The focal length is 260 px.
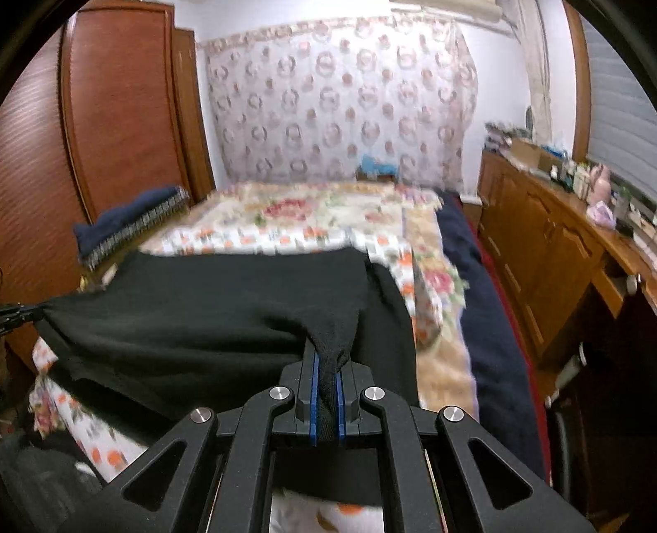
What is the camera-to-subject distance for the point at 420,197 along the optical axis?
1.253m

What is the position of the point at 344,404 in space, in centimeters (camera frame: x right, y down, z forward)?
(0.5, 4.3, 7.3)

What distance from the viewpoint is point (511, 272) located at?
127.7cm

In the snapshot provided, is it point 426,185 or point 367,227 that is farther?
point 426,185

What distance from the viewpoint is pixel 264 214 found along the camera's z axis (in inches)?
47.04

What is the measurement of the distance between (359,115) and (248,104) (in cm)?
90.5

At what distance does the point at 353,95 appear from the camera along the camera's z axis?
63.56 inches

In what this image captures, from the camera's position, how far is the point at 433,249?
34.72 inches

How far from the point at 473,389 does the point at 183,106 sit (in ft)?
5.668

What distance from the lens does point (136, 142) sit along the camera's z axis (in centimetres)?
85.1

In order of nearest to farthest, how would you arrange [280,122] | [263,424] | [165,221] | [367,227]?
[263,424], [165,221], [367,227], [280,122]

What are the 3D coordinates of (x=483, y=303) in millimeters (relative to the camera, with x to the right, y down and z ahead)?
(436, 100, 627)

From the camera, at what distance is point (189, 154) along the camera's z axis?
4.033 feet

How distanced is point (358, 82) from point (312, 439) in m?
2.060

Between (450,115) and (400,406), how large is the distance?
6.684 feet

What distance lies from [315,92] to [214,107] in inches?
35.12

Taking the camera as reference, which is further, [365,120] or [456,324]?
[365,120]

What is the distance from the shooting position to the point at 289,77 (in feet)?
5.158

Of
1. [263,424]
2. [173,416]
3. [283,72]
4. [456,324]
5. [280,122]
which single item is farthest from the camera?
[280,122]

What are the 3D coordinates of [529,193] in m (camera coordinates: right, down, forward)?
(1.087, -0.414, 1.043)

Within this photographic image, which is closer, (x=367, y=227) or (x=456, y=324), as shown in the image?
(x=456, y=324)

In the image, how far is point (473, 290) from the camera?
0.677 meters

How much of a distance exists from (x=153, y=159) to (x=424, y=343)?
138.6cm
